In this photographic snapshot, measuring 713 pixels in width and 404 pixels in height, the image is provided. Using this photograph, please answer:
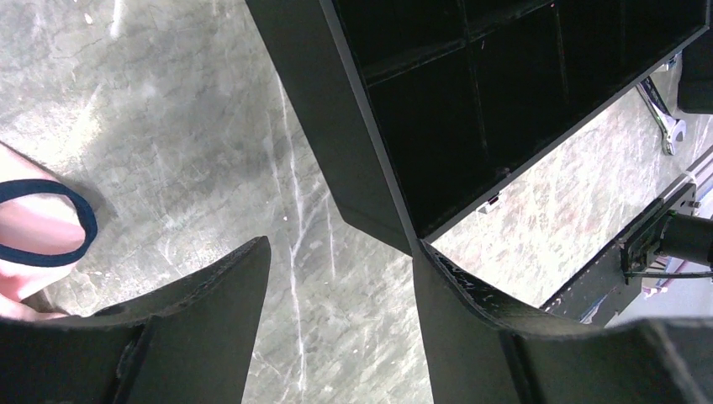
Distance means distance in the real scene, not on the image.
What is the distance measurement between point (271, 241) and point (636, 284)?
1.835 ft

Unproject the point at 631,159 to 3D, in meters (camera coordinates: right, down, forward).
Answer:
(0.345, -0.056, 0.449)

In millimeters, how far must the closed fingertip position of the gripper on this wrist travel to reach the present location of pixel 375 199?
46

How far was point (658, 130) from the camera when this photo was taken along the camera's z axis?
47.0cm

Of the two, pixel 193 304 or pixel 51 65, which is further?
pixel 51 65

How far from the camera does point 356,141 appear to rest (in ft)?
0.559

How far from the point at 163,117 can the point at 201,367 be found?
144mm

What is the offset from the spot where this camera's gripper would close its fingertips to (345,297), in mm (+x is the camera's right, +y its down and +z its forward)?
(-1, 51, 117)

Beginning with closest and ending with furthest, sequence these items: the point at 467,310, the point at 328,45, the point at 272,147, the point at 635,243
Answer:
the point at 467,310, the point at 328,45, the point at 272,147, the point at 635,243

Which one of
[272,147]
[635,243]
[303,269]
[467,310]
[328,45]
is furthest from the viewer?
[635,243]

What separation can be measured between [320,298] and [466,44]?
0.608ft

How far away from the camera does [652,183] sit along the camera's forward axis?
19.40 inches

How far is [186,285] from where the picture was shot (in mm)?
92

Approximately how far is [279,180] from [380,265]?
0.345ft

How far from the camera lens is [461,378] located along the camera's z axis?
3.17 inches

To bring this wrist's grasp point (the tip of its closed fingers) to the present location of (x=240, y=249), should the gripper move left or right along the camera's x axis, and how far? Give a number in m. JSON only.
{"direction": "left", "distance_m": 0.033}

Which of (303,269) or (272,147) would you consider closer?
(272,147)

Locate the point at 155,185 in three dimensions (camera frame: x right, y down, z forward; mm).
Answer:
(-105, -10, 188)

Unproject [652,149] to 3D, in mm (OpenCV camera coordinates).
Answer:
(392, -72, 473)

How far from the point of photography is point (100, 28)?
0.163 meters

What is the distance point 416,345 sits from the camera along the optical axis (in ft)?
1.041

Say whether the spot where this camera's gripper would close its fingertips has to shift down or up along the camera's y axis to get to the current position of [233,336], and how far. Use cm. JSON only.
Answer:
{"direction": "down", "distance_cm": 2.1}

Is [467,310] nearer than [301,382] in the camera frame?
Yes

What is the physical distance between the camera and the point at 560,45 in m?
0.244

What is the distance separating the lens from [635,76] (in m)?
0.266

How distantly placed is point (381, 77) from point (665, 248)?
545 mm

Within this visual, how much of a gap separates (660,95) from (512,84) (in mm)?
328
